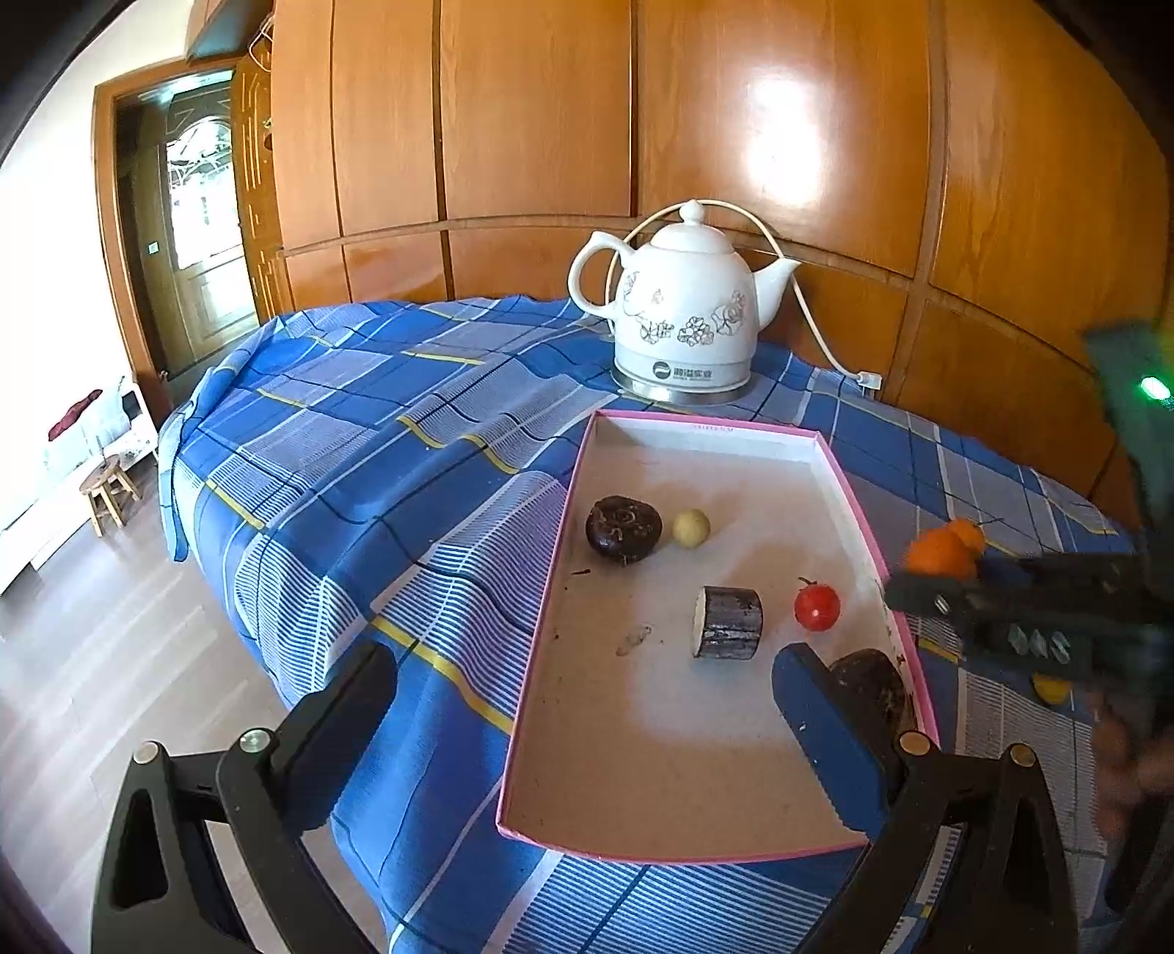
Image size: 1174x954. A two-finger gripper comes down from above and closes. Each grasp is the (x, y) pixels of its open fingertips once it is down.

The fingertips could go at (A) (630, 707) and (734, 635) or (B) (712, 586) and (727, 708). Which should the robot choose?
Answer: B

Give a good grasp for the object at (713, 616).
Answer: [[671, 638], [768, 644]]

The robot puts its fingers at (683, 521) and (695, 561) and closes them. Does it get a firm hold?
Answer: Yes

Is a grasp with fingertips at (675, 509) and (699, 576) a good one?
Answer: Yes

